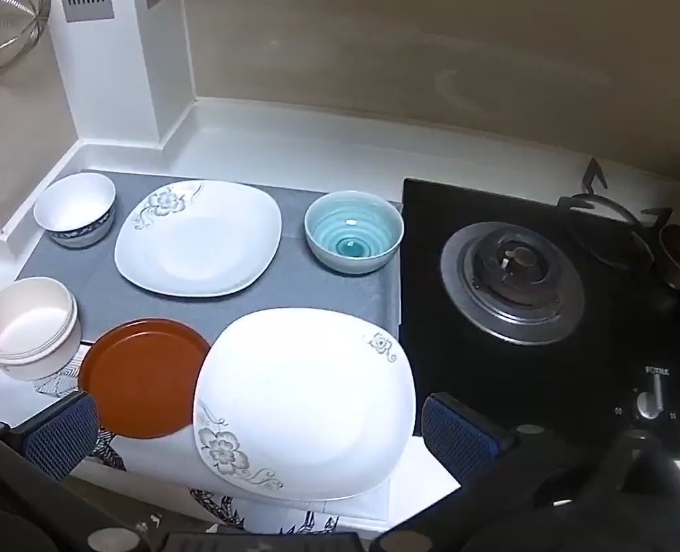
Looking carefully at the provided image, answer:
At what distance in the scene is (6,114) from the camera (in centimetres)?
51.2

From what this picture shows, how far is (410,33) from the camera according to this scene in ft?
2.187

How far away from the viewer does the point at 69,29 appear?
1.815 feet

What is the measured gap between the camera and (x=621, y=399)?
0.517 meters

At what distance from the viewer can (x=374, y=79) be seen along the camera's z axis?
73.0 cm

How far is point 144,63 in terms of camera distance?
1.958 ft

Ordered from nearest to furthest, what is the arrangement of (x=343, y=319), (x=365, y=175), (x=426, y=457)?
1. (x=426, y=457)
2. (x=343, y=319)
3. (x=365, y=175)

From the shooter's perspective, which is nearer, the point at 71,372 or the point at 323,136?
the point at 71,372

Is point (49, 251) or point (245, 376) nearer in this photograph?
point (245, 376)

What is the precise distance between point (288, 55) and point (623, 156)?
1.926 ft

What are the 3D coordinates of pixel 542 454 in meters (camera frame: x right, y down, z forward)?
(0.039, 0.033, 0.085)

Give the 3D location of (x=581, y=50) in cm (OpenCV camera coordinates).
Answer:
(37.4, -33.1, 63.6)

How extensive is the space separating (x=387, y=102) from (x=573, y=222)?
13.55 inches

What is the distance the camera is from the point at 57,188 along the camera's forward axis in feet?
1.981

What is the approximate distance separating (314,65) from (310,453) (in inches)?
22.10

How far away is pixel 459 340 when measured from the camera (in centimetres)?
55.9

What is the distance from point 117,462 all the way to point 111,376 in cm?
10.2

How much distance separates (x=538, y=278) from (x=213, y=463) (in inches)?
17.01

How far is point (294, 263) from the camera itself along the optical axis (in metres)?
0.616

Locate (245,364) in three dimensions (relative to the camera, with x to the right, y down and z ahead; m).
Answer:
(-0.096, 0.092, 0.504)

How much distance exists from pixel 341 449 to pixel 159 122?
0.520 meters

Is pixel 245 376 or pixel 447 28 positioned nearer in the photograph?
pixel 245 376

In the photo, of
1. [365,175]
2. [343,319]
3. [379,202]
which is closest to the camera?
[343,319]
